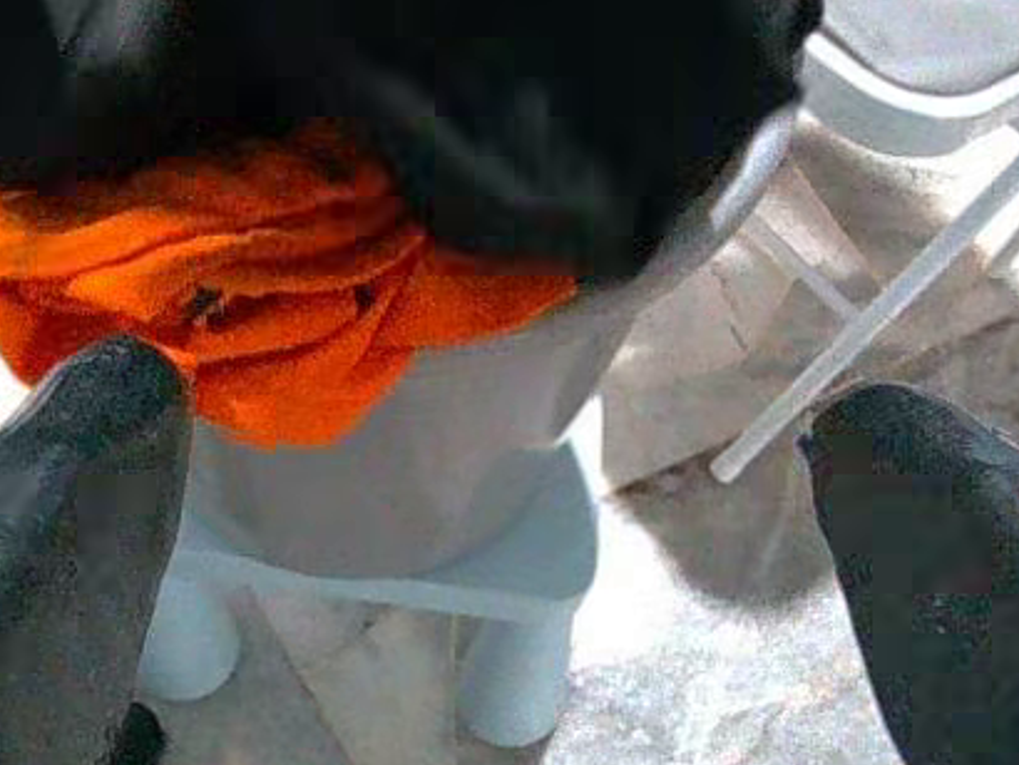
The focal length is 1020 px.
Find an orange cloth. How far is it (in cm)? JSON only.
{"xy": [272, 264], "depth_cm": 23.9}
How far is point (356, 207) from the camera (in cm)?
25.2
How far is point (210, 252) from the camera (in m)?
0.228
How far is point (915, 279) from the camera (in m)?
0.771
